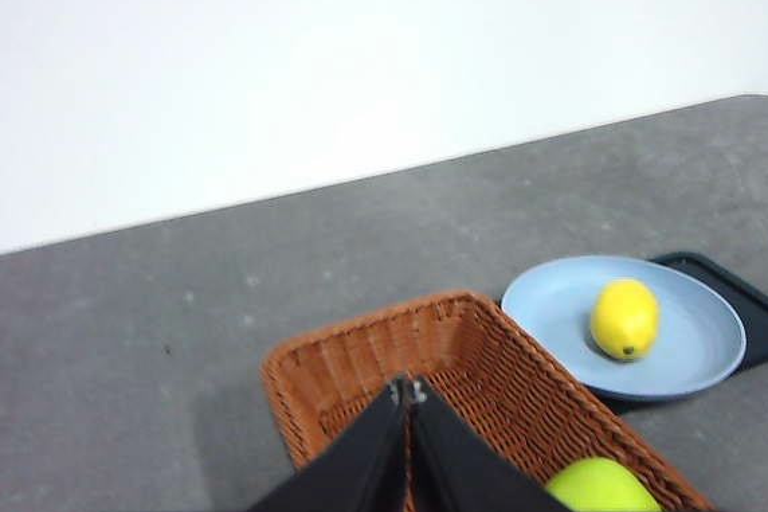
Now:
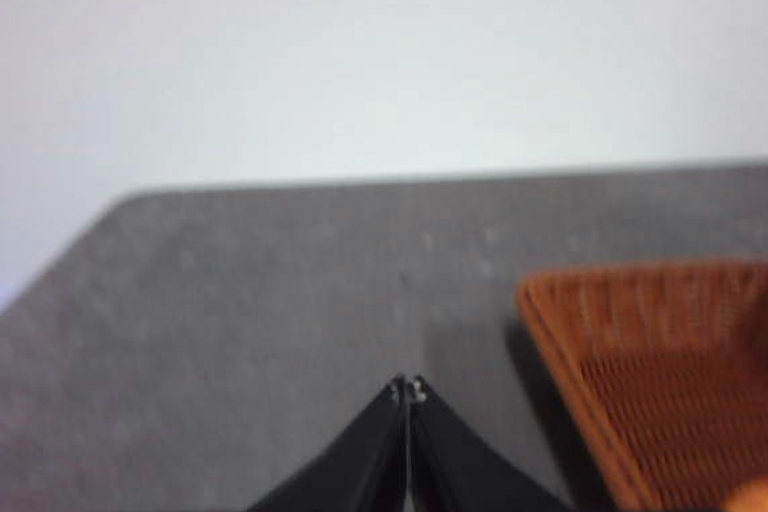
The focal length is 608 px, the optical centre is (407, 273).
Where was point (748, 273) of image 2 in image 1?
[451, 304]
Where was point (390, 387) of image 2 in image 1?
on the gripper
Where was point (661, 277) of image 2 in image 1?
[386, 320]
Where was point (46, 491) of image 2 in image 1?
out of view
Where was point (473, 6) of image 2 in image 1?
[190, 50]
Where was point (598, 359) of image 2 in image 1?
[345, 406]
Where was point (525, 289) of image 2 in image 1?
[268, 366]
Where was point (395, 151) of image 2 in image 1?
[142, 197]
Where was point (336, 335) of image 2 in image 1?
[103, 433]
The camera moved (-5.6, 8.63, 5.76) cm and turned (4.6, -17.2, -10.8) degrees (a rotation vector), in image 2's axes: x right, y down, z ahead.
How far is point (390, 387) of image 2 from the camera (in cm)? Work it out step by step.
Same point in image 1: it moves with the camera, so can't triangulate
Estimated depth ≈ 12.5 cm
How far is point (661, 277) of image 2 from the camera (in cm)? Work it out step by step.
Same point in image 1: (386, 320)
Lens distortion: small
Without the rotation = (386, 320) rotated by (-4.6, 17.2, 10.8) degrees = (558, 385)
Disparity in y = 385 - 277 = 108 px
Pixels from centre = 385 - 273 = 112 px
Depth = (focal length * move down - pixels from centre * move ahead) / disparity = (608 * 8.63 - 112 * 5.76) / 108 = (5247.04 - 645.12) / 108 = 4601.92 / 108 = 42.6 cm
